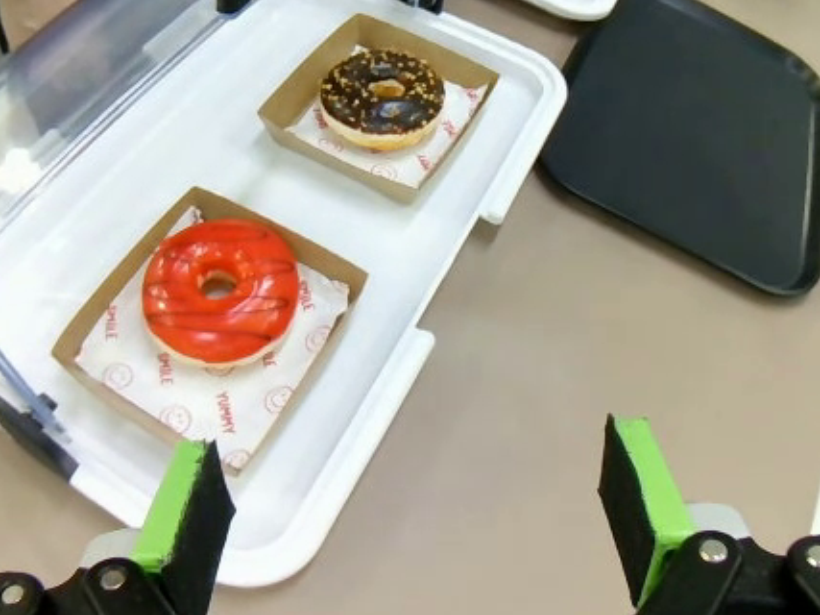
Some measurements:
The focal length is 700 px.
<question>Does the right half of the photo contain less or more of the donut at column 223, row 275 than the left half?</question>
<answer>less</answer>
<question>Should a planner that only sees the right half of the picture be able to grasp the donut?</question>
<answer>no</answer>
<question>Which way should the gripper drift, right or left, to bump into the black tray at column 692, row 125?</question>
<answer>right</answer>
